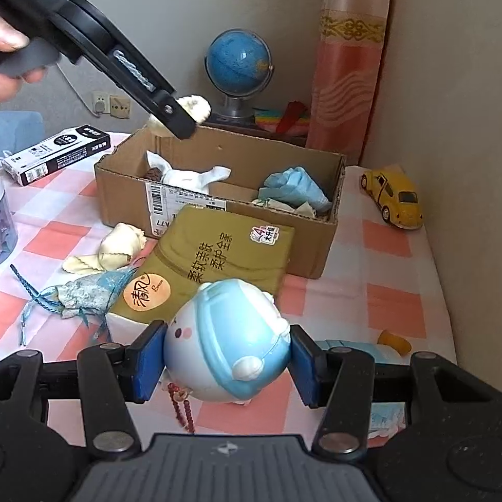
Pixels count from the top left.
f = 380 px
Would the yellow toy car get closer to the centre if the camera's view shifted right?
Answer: yes
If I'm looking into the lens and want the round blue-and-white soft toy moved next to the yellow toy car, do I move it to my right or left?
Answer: left
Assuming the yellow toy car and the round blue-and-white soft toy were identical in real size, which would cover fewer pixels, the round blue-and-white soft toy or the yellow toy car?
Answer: the yellow toy car
